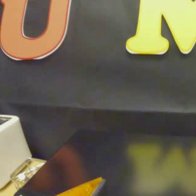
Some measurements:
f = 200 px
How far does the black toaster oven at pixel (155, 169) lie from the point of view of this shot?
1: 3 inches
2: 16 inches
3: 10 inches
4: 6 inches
3
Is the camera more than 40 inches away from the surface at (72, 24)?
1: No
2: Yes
1
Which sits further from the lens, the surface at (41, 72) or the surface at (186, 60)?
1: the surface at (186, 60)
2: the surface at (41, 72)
2
